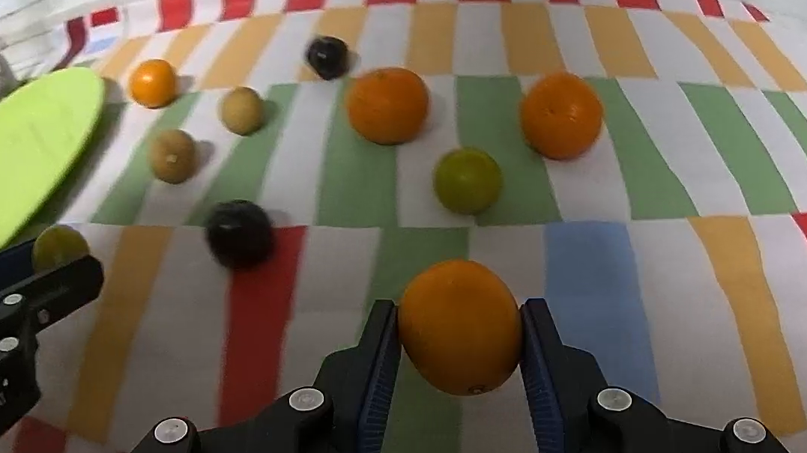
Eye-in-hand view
With equal real widths, which would appear wider in the image: the green fruit at (467, 181) or the orange at (461, 325)? The orange
If the photo were rotated 90 degrees clockwise, which would be further right: the green fruit at (467, 181) or the orange at (461, 325)? The green fruit
